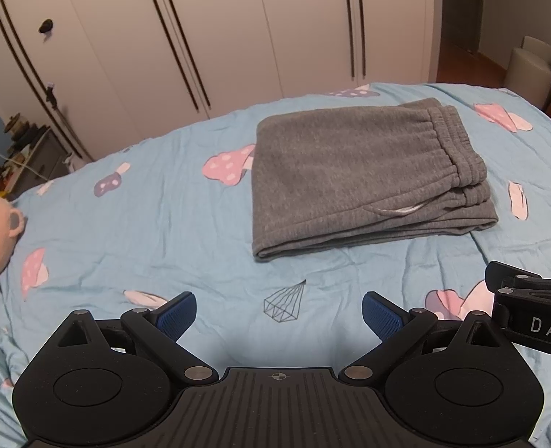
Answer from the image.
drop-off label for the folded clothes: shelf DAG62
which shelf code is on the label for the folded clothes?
shelf DAG62
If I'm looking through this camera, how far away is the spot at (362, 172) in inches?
Roughly 12.1 in.
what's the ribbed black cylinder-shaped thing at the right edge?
it's a black cylindrical part with ridges, probably part of the gripper or its mount.
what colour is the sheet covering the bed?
the sheet is light blue.
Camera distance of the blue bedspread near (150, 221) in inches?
Roughly 15.9 in.
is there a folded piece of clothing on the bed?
yes, there is
